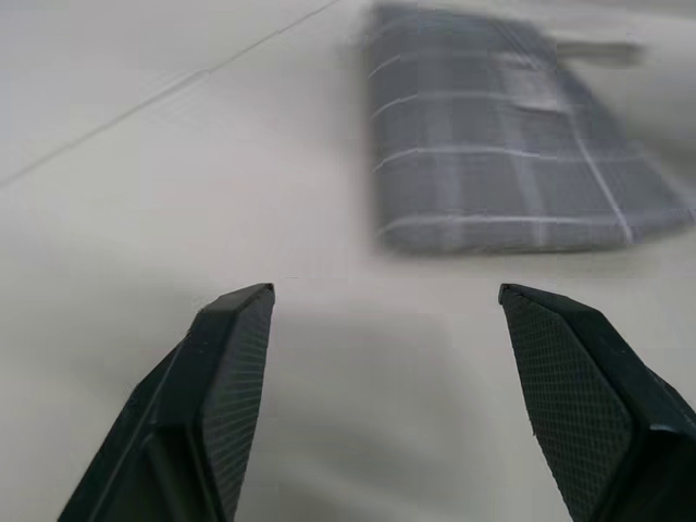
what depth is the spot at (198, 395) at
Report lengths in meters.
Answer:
0.06m from the camera.
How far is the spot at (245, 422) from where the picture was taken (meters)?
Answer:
Its depth is about 0.07m.
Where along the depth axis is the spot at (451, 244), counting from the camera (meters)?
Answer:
Roughly 0.18m.
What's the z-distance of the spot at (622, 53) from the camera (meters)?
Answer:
Its depth is about 0.31m.
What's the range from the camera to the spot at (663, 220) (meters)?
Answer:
That's 0.19m.
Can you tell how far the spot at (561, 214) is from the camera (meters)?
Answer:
0.19m or so.
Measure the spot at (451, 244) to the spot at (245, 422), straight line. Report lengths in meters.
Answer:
My estimate is 0.13m.
